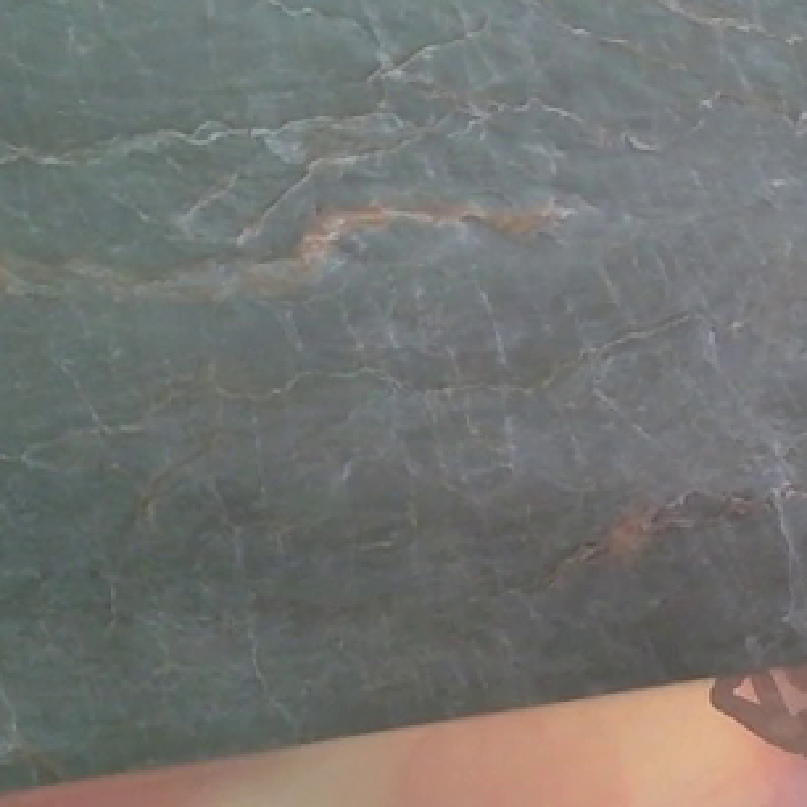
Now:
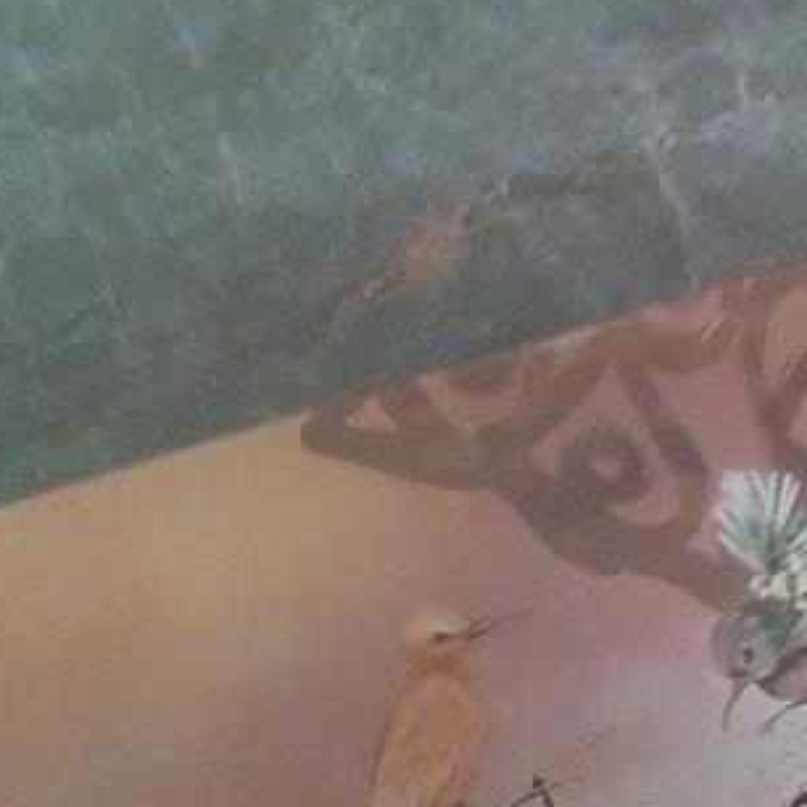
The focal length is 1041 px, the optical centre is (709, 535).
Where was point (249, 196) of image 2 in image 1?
[518, 465]
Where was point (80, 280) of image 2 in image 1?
[396, 499]
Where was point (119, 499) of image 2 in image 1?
[613, 715]
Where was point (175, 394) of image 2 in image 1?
[443, 603]
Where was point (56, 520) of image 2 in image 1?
[580, 722]
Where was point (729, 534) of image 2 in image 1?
out of view
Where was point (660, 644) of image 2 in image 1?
out of view
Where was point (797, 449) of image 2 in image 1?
out of view
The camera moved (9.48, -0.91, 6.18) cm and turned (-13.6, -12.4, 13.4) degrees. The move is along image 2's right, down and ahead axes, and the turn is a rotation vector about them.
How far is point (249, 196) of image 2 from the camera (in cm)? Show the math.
In image 1: (518, 465)
Lens distortion: small
With the camera's turn undone = (518, 465) rotated by (13.6, 12.4, -13.4) degrees = (701, 235)
Disparity in x = 701 − 249 = 452 px
Pixels from centre = 701 − 709 = -8 px
Depth = (focal length × move right − pixels from centre × move ahead) ÷ disparity = (1041 × 9.48 − (-8) × 6.18) ÷ 452 = (9868.68 − (-49.44)) ÷ 452 = 9918.12 ÷ 452 = 21.9 cm
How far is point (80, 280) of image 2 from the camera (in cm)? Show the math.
In image 1: (396, 499)
Lens distortion: small
With the camera's turn undone = (396, 499) rotated by (13.6, 12.4, -13.4) degrees = (595, 301)
Disparity in x = 595 − 80 = 515 px
Pixels from centre = 595 − 709 = -114 px
Depth = (focal length × move right − pixels from centre × move ahead) ÷ disparity = (1041 × 9.48 − (-114) × 6.18) ÷ 515 = (9868.68 − (-704.52)) ÷ 515 = 10573.2 ÷ 515 = 20.5 cm
